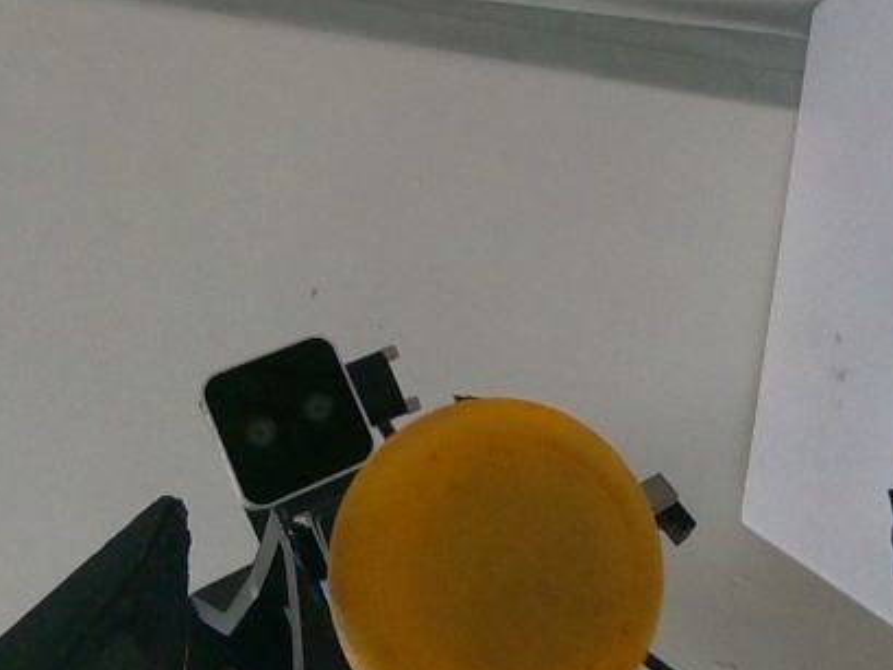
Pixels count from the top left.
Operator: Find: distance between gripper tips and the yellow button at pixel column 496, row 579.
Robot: 1 centimetre
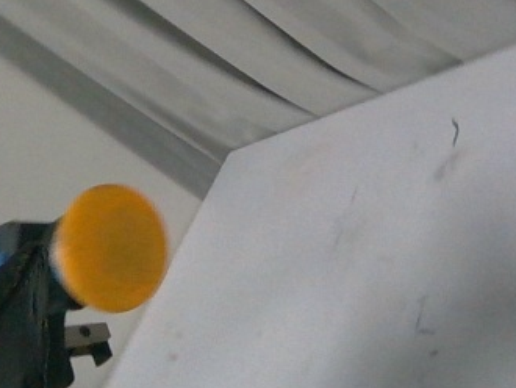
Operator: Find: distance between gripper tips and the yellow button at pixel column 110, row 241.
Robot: 9 centimetres
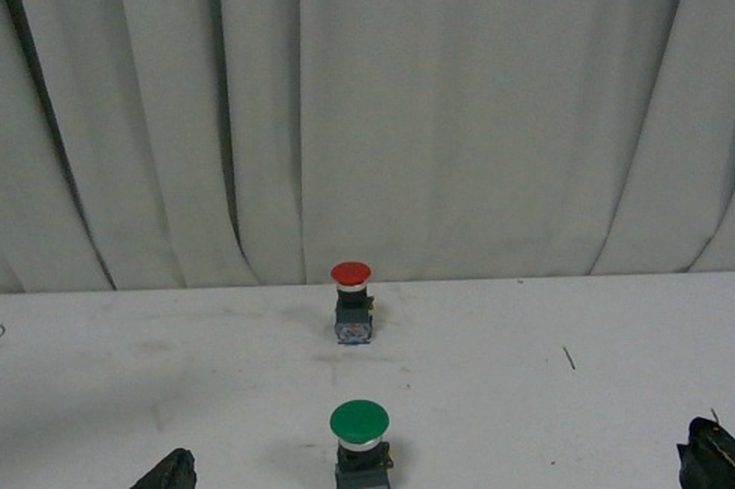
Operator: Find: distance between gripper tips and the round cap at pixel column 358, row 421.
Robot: 29 centimetres
